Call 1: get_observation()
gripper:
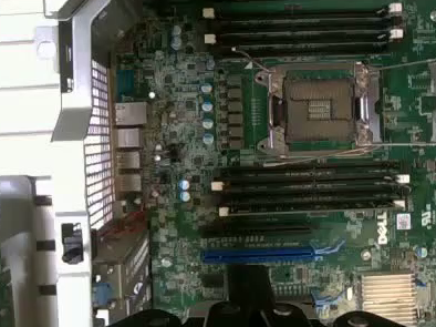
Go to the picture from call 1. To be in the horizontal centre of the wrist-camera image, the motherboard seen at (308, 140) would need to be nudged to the left.
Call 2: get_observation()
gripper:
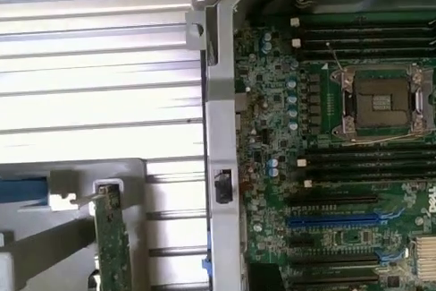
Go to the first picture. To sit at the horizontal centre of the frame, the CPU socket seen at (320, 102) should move left.
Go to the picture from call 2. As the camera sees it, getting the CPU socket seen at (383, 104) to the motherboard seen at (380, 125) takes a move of 0.4 centimetres left, 2.1 centimetres down and 0.1 centimetres back.
